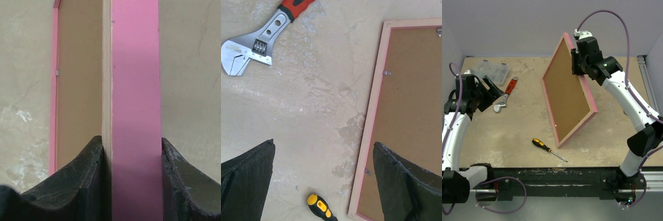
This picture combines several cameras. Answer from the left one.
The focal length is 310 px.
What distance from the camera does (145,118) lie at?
0.116 metres

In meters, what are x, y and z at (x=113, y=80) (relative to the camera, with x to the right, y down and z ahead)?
(0.001, -0.011, 0.114)

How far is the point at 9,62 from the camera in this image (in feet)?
1.487

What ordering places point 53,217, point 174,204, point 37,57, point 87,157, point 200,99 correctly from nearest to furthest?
1. point 53,217
2. point 174,204
3. point 87,157
4. point 200,99
5. point 37,57

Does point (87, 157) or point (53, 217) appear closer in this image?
point (53, 217)

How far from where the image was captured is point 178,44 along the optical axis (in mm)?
430

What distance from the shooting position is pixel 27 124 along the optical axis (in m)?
0.444

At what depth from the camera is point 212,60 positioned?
0.423 m

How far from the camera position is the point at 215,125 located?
1.368ft

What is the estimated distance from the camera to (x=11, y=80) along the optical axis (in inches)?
17.75

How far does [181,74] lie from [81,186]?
1.197ft

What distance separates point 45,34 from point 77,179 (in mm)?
391

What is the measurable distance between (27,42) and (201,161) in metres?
0.300

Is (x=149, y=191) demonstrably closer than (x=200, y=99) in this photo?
Yes

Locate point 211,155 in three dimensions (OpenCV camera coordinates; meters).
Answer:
(0.139, 0.062, 0.415)

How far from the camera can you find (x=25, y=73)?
0.449 metres

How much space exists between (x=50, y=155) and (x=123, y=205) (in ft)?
1.094

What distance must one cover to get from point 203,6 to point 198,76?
4.11 inches

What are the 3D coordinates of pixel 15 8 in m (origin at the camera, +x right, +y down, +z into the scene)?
(-0.141, -0.152, 0.459)

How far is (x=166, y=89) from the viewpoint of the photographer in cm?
42.7

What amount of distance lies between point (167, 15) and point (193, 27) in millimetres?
42

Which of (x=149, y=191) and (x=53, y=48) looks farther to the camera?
(x=53, y=48)

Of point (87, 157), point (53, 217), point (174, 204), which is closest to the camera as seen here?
point (53, 217)
